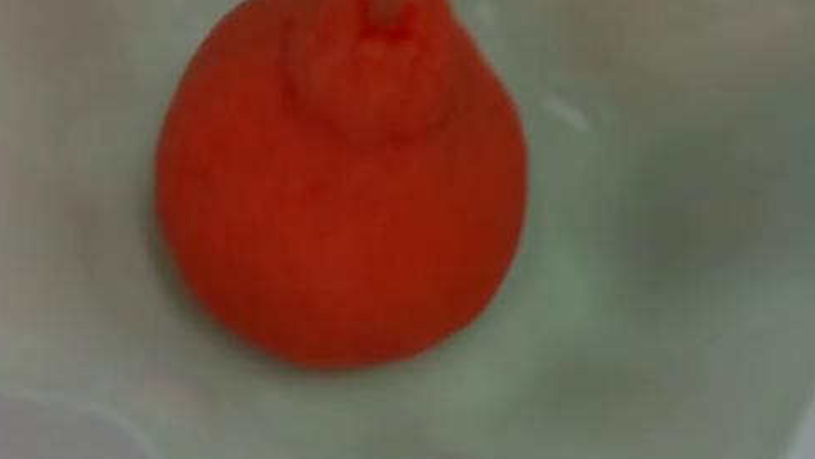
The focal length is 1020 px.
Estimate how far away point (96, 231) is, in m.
0.224
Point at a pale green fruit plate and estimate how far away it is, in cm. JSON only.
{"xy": [683, 434], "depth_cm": 21.0}
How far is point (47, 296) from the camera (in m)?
0.202
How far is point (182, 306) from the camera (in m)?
0.227
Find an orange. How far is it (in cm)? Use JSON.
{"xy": [336, 168], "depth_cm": 18.8}
